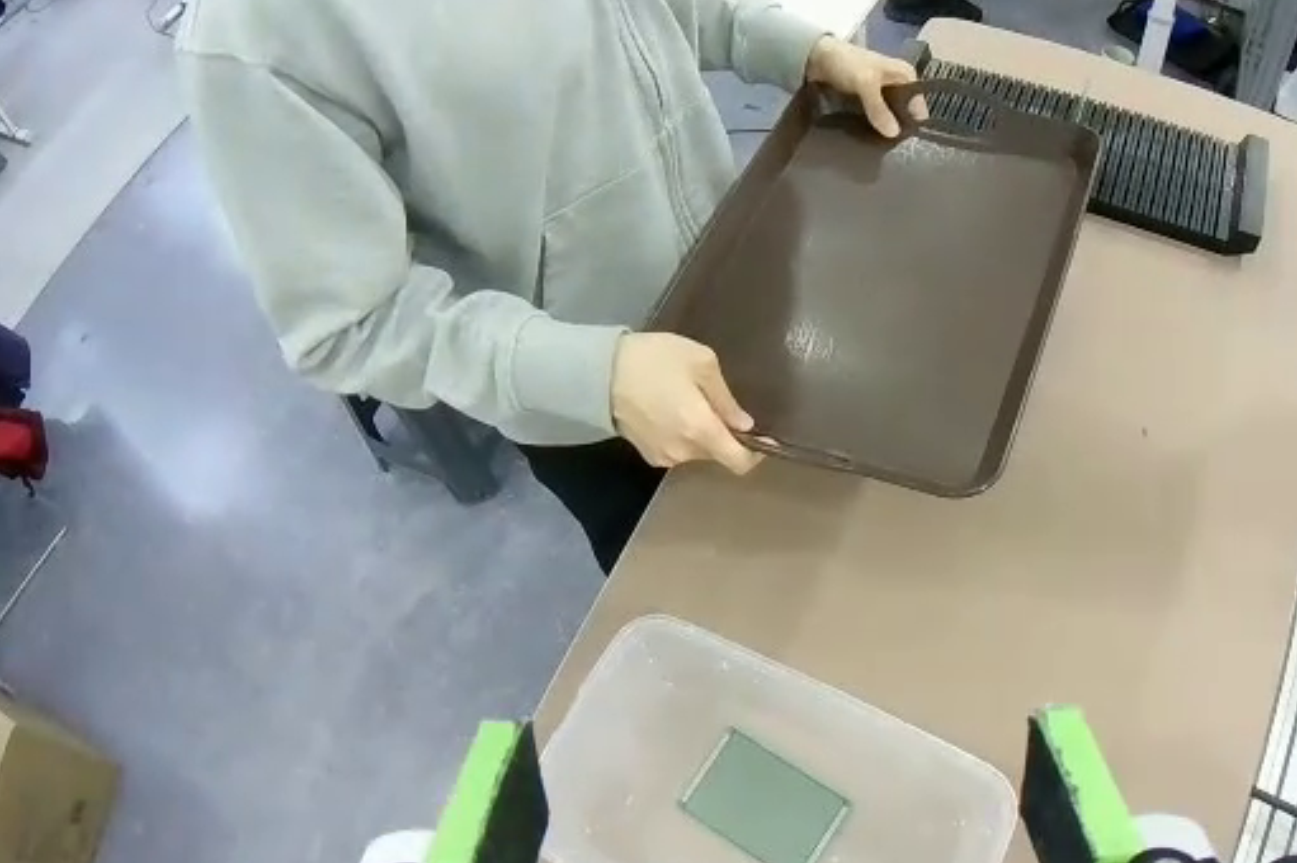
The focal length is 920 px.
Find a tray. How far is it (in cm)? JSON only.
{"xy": [869, 285], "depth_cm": 71.7}
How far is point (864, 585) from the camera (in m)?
0.79
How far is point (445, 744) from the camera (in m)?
1.58
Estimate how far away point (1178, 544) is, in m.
0.79
